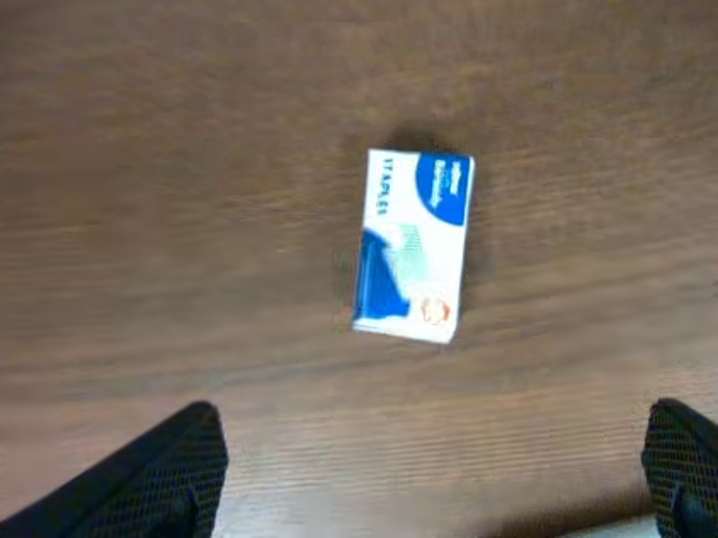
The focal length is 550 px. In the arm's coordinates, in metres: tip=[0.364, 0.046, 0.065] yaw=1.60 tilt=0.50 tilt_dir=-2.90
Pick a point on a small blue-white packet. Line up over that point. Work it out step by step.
Small blue-white packet: pixel (419, 181)
Going straight down, the gripper lands at: (468, 348)
Offset right in the image ≈ -0.013 m
Offset up in the image ≈ 0.050 m
Image right, in the arm's axes = (cos(yaw), sin(yaw)) = (cos(1.60), sin(1.60)) = (-0.029, 1.000)
Image up, in the arm's axes = (-sin(yaw), cos(yaw)) = (-1.000, -0.029)
Move = offset right × image right + offset up × image up = -0.013 × (-0.029, 1.000) + 0.050 × (-1.000, -0.029) = (-0.050, -0.014) m
Target = tip + move = (0.364, 0.046) + (-0.050, -0.014) = (0.314, 0.032) m
Distance to move = √((-0.050)² + (-0.014)²) = 0.052 m
Lined up before the move (within 0.02 m)? 0.052 ≥ 0.02, so no
